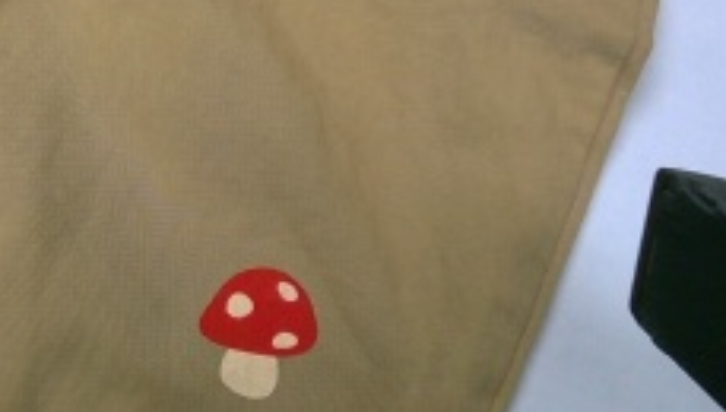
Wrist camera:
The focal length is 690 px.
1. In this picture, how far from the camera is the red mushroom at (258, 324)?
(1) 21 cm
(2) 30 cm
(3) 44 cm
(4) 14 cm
4
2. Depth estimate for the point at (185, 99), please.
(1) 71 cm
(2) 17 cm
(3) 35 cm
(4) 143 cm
2
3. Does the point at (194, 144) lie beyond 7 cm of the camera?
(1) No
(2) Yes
2
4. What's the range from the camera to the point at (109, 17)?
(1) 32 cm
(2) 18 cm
2
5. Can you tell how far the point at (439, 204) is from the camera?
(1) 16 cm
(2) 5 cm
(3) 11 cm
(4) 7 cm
1
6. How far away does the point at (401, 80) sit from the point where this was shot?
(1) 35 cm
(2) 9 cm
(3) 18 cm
3
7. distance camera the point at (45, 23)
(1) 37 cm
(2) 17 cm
2
